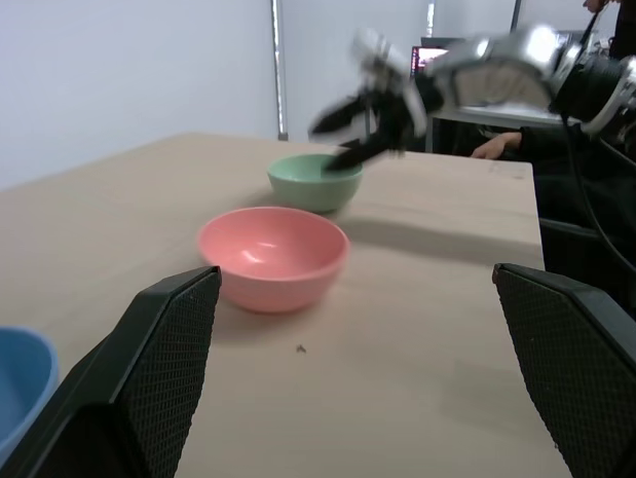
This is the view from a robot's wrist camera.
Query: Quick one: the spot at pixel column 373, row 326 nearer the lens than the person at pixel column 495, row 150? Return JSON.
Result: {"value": true}
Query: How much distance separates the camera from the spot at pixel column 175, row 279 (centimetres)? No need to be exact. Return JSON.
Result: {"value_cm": 9}
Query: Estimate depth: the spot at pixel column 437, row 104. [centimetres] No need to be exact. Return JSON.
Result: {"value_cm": 39}
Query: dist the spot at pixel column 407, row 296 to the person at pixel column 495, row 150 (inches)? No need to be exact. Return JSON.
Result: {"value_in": 33}
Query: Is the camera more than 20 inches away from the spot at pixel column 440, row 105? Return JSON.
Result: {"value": false}
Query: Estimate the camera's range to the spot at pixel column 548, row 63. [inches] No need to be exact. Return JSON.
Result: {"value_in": 14}
